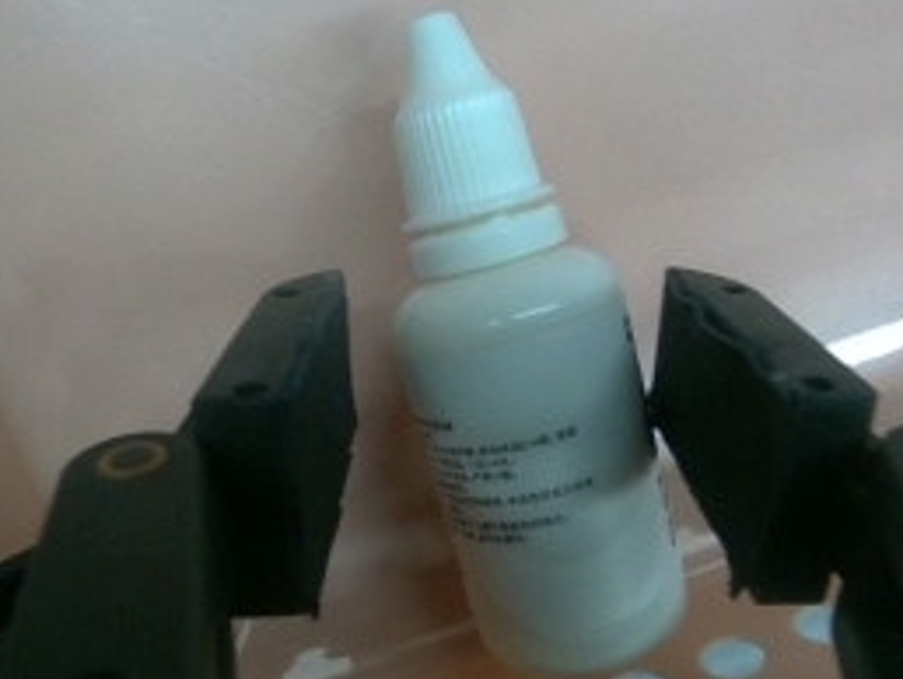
- grip width for the white dropper bottle (cm): 2.7
- max dimension of the white dropper bottle (cm): 8.3
- depth at the white dropper bottle (cm): 9.0
